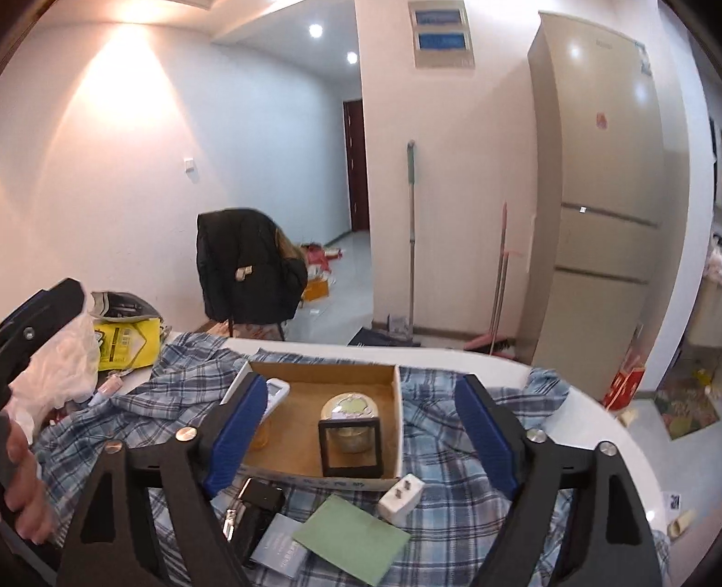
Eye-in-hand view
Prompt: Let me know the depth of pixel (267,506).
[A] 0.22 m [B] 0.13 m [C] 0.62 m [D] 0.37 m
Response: [A] 0.22 m

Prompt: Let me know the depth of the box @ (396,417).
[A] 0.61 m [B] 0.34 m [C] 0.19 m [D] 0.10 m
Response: [B] 0.34 m

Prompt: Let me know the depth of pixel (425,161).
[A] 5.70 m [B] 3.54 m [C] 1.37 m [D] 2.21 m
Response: [C] 1.37 m

